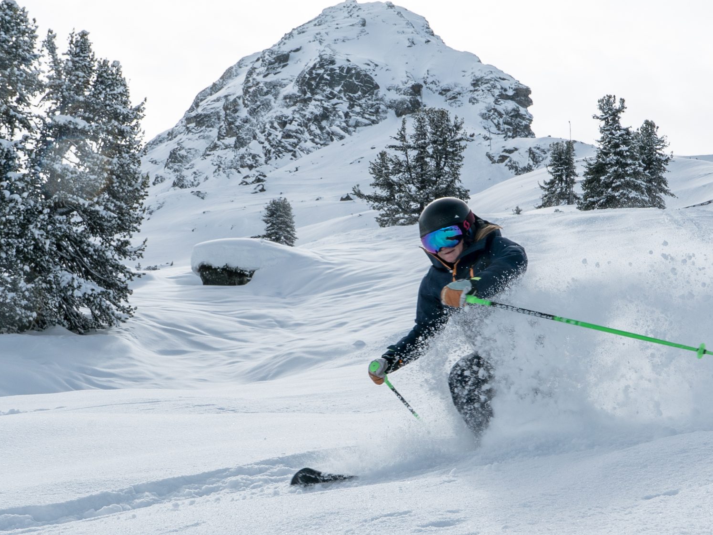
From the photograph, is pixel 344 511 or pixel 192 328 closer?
pixel 344 511

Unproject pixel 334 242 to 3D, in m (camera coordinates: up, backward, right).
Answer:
(1.24, -33.12, -1.10)

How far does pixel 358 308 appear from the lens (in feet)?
62.7

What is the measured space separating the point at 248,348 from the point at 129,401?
813 cm

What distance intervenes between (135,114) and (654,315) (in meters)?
17.8

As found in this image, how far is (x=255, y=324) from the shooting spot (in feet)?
64.5

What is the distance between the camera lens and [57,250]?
57.6 feet

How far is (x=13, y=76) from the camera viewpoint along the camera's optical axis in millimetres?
15847

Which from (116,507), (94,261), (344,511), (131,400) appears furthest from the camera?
(94,261)

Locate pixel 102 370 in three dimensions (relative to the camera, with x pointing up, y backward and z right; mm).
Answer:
(-2239, -14547, -5550)

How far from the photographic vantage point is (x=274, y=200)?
47472 millimetres

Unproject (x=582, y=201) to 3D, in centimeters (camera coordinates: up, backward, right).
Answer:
(371, -3796, 1265)

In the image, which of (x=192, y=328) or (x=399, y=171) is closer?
(x=192, y=328)

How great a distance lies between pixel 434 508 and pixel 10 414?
5.99 m

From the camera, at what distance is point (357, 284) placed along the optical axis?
22315mm

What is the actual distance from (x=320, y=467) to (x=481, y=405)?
1.10 meters

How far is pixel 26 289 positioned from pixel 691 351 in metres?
15.0

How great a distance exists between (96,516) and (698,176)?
63.1 m

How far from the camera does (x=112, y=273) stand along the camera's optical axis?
18.6 metres

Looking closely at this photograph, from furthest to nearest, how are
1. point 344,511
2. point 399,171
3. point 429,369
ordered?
1. point 399,171
2. point 429,369
3. point 344,511

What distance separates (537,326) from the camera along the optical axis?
14.1ft

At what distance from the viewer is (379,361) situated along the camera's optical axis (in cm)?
461

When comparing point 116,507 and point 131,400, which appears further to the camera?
point 131,400
